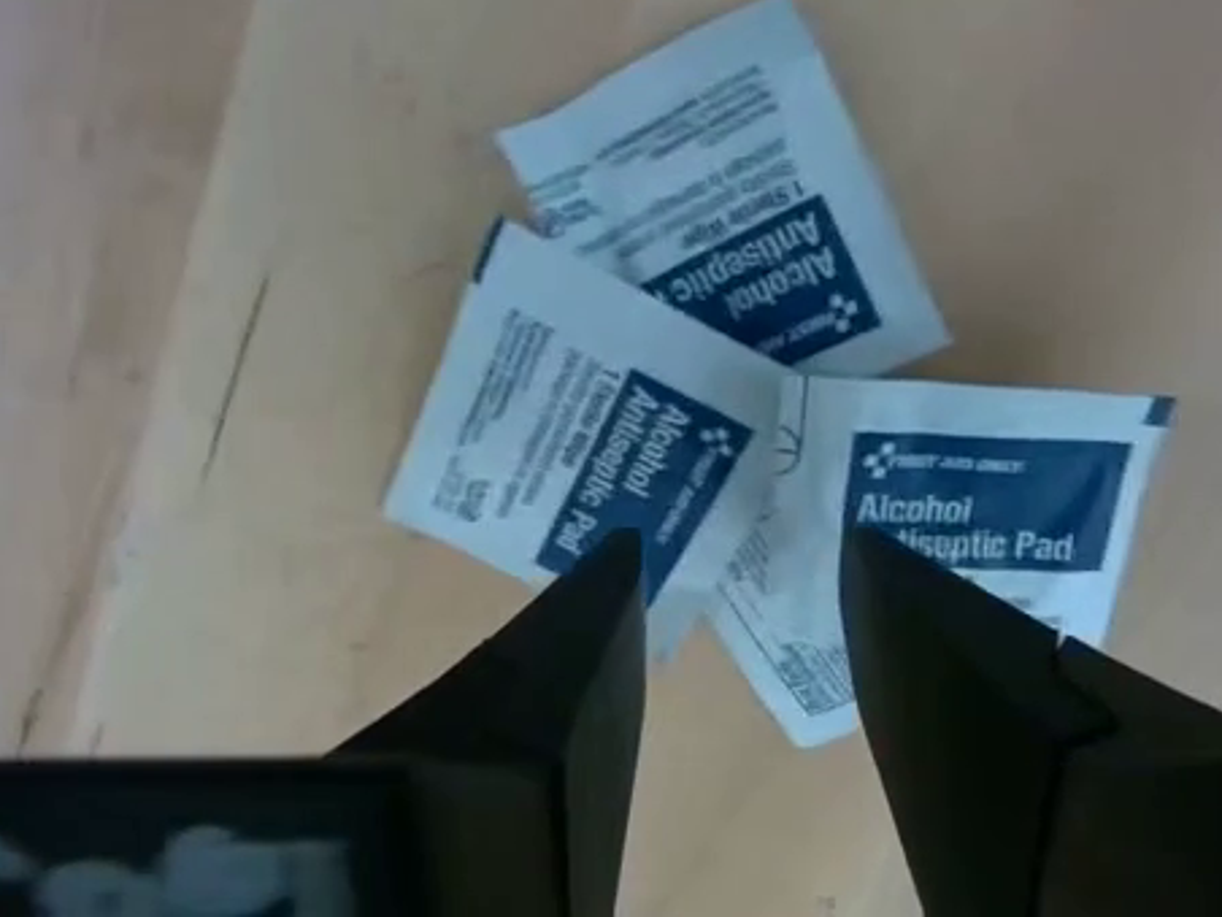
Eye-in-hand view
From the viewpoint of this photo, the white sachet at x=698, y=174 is 4 in away.
